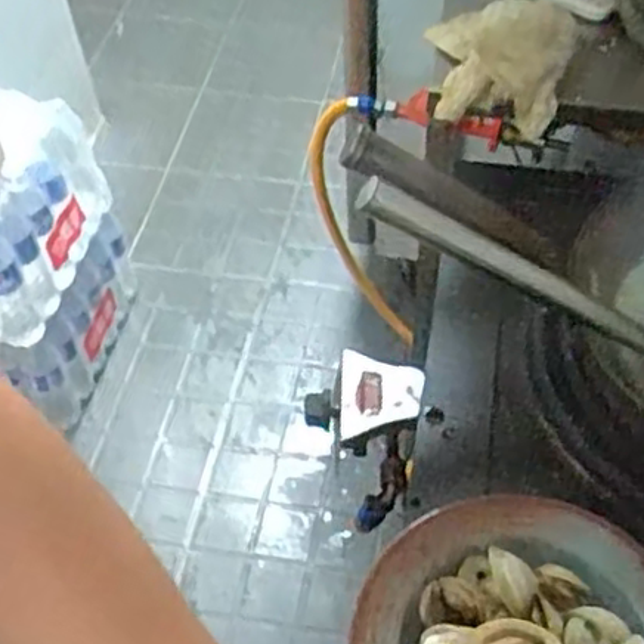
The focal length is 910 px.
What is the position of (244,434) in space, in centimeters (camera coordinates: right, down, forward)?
(-13.0, 19.1, 152.8)

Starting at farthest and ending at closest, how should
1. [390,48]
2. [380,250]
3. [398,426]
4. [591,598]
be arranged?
[380,250]
[390,48]
[398,426]
[591,598]

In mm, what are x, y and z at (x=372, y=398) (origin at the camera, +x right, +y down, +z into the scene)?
(44, 66, 782)

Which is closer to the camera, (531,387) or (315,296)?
(531,387)

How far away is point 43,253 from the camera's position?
138.6 cm

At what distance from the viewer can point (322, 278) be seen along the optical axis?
170.5 cm

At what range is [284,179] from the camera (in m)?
1.89

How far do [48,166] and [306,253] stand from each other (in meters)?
0.56

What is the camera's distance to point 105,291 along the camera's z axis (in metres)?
1.56

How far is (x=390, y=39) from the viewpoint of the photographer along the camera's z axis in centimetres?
126.0

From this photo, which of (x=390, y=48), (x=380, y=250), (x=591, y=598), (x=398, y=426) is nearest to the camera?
(x=591, y=598)

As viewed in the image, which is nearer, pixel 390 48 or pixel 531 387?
pixel 531 387

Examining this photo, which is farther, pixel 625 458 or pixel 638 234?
pixel 638 234

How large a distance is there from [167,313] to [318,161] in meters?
0.48

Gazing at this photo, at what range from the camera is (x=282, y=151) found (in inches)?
77.77

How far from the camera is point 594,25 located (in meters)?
0.92

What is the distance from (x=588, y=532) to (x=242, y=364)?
3.468 ft

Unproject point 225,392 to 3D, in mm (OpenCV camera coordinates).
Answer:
(-167, 123, 1586)

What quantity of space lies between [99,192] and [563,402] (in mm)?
1067

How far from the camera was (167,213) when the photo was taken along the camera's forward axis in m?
1.86

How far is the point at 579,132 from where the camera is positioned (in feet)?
3.51

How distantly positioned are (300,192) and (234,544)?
0.76 metres

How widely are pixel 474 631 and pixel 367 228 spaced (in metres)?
1.06
